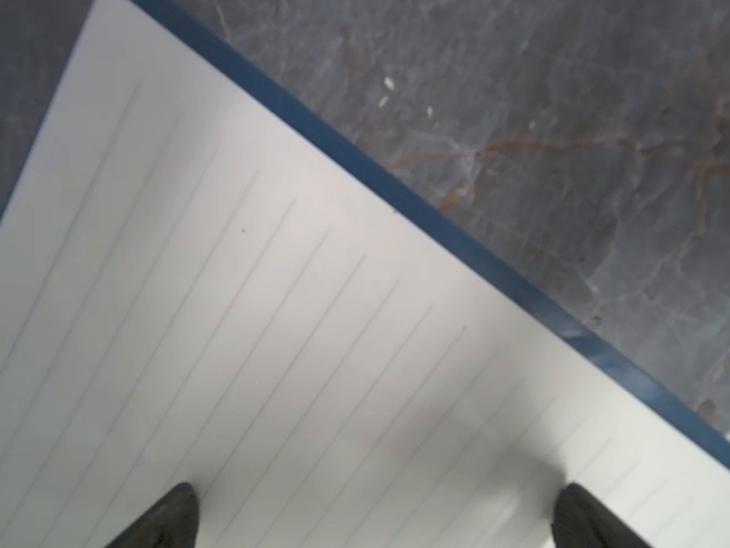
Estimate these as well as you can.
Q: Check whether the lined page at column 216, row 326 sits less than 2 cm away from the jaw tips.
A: no
